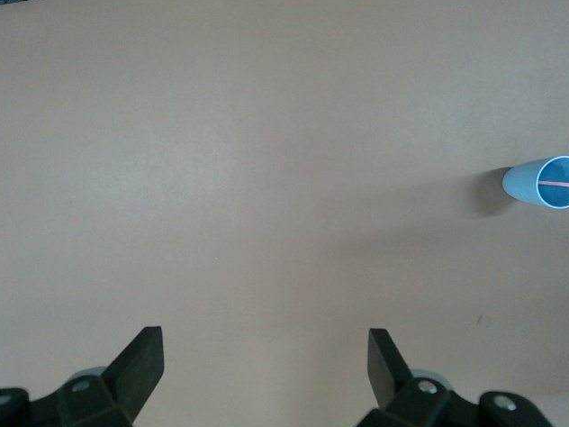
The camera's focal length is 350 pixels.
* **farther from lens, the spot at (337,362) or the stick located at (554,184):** spot at (337,362)
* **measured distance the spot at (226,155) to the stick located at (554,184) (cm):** 54.3
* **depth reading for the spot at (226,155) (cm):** 61.4
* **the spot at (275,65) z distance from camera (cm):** 59.8
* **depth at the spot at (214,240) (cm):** 63.0
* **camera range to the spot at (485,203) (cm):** 61.7
